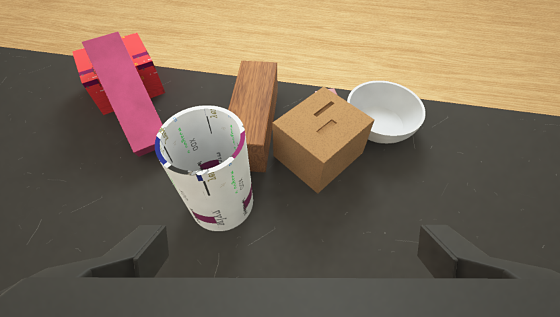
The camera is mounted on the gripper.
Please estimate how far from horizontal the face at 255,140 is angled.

1 deg

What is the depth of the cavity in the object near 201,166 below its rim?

14 centimeters

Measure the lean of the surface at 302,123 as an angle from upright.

90 deg

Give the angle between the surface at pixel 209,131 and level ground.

89 deg

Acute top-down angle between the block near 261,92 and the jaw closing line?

85 deg

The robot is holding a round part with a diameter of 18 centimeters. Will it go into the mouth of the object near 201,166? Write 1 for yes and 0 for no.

0

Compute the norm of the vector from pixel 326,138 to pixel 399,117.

19 centimeters

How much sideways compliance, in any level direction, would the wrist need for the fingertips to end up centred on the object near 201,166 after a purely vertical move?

18 centimeters

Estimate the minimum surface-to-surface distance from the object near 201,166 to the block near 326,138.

6 centimeters

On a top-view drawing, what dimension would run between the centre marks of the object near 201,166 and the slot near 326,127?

16 centimeters

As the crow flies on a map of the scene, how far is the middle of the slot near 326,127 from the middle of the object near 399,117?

13 centimeters

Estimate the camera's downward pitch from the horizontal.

55 deg

